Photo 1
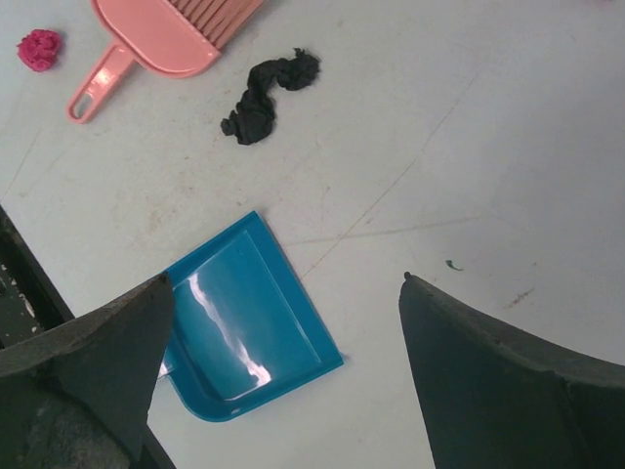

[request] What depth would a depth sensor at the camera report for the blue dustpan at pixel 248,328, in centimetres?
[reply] 31.1 cm.
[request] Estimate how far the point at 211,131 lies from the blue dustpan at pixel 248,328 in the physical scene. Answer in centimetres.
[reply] 15.8 cm.
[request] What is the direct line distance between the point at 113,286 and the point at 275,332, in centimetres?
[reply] 14.1 cm.
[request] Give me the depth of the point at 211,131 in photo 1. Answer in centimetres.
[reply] 33.7 cm.
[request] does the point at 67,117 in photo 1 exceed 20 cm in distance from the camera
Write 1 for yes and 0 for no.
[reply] 1
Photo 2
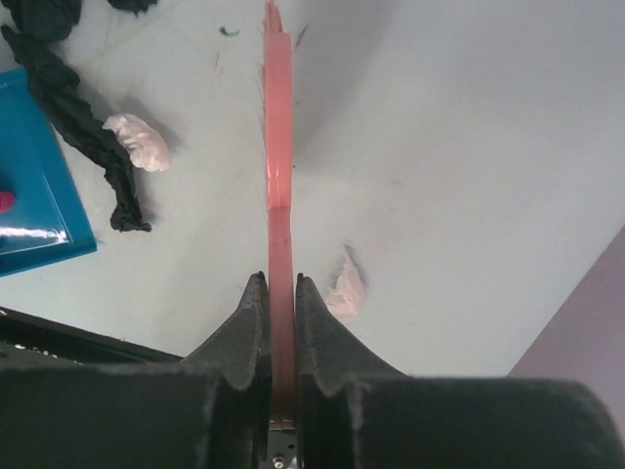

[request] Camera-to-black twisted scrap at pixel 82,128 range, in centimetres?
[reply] 26.5 cm.
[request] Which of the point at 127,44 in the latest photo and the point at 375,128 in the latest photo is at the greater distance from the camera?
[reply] The point at 375,128 in the latest photo.
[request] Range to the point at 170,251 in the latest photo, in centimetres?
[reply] 31.5 cm.
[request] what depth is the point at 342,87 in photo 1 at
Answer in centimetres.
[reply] 32.2 cm.
